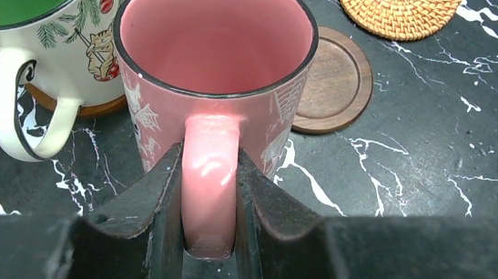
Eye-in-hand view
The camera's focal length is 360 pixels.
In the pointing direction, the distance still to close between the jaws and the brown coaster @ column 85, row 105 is 9 centimetres.
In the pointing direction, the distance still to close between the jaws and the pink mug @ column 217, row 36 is 7 centimetres.
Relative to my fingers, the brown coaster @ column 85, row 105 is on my left.
